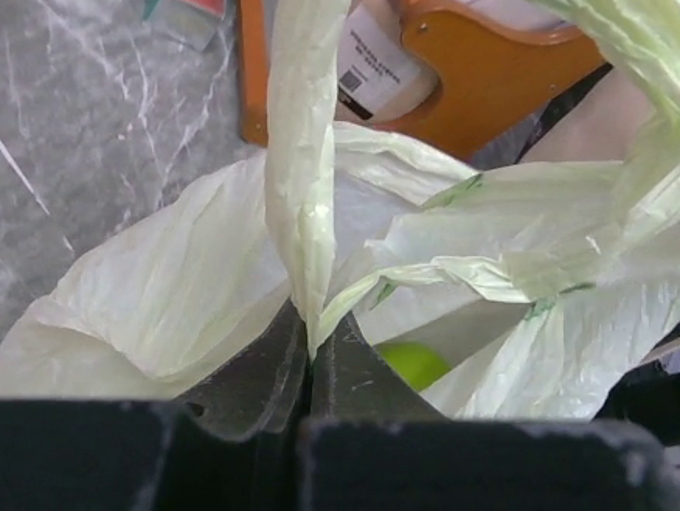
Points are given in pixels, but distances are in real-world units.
Any idea how far pixel (396, 41) is from pixel (249, 413)? Reply in plain English.
Somewhere around 37.3 cm.
Depth estimate for pixel (61, 264), please. Reply in plain English.
About 34.1 cm from the camera.
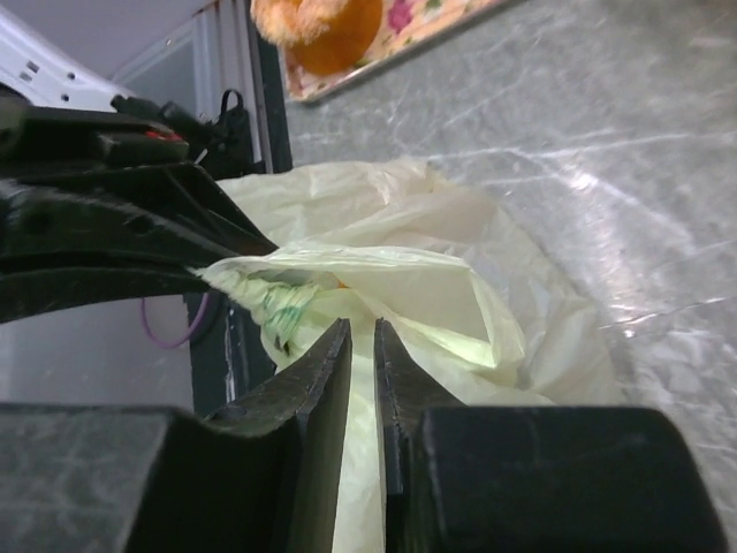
Any idea how far pixel (206, 378) is from pixel (248, 445)? Reply in plain English.
Somewhere around 46.6 cm.
Depth estimate for pixel (652, 225), please. Reply in plain English.
About 32.6 cm from the camera.
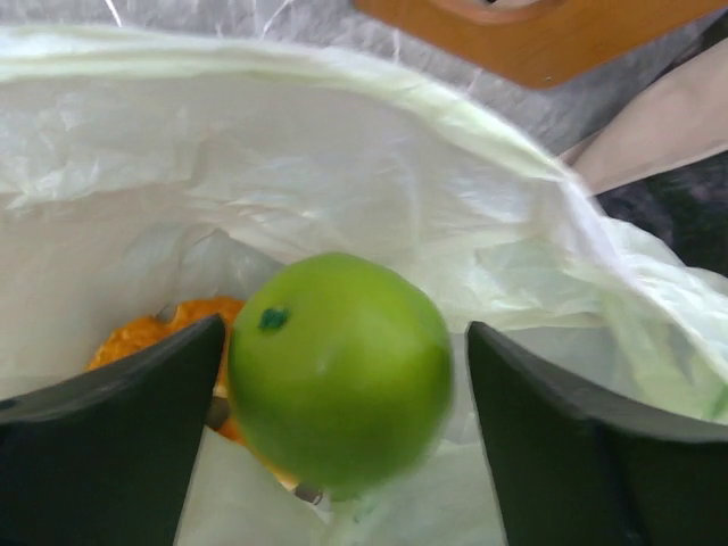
Any idea how far pixel (192, 380) is from pixel (653, 380)? Reply in plain English.
Somewhere around 17.8 cm.
Depth estimate for pixel (27, 413), please. Reply in plain English.
About 7.0 cm from the camera.
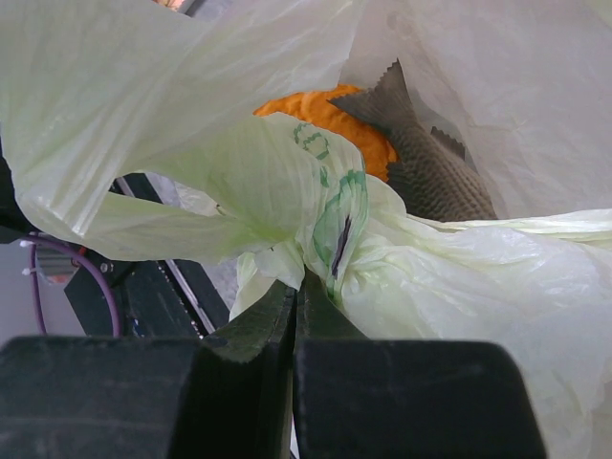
Any idea how far pixel (94, 166) is from pixel (456, 59)? Reply in plain English.
Somewhere around 26.1 cm.
Depth estimate for pixel (554, 21), please. Reply in plain English.
About 24.1 cm from the camera.
